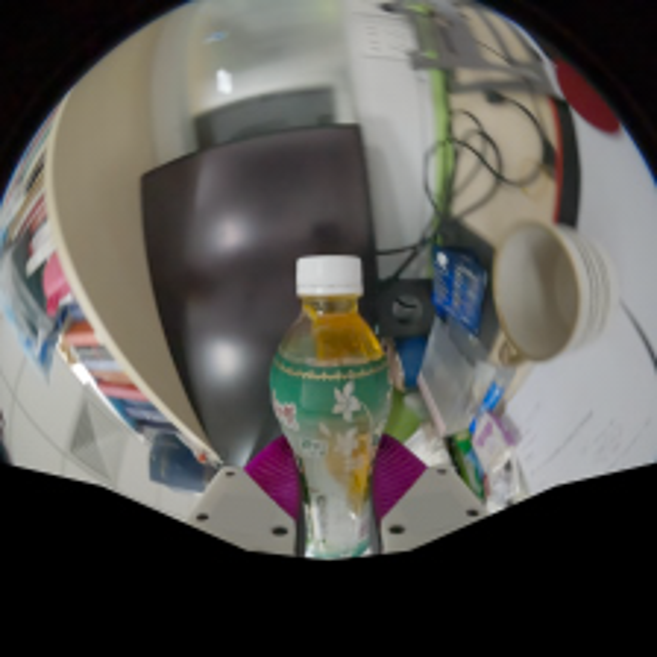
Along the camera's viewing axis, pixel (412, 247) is 360 millimetres out.
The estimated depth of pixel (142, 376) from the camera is 272 millimetres.
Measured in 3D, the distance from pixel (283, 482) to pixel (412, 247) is 356 millimetres.
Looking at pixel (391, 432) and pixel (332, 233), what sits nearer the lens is pixel (332, 233).
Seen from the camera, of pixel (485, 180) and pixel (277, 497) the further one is pixel (485, 180).
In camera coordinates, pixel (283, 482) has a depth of 92 millimetres.
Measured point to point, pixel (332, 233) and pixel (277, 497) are 282 millimetres apart.
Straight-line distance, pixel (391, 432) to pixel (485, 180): 479 millimetres.
